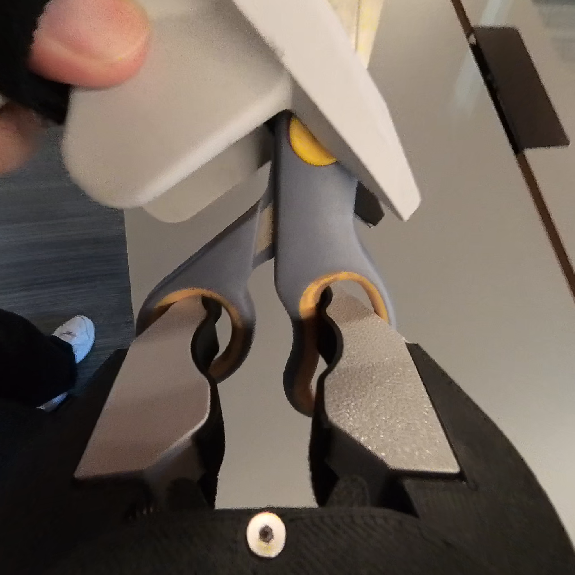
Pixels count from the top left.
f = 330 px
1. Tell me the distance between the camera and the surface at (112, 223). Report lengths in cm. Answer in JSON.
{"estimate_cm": 114.7}
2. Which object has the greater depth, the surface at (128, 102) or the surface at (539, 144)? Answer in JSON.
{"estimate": "surface at (539, 144)"}
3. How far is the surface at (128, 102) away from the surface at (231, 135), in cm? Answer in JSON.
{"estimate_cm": 2.1}
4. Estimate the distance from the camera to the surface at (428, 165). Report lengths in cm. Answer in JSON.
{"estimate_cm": 50.8}
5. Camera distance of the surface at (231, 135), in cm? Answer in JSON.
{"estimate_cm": 7.1}
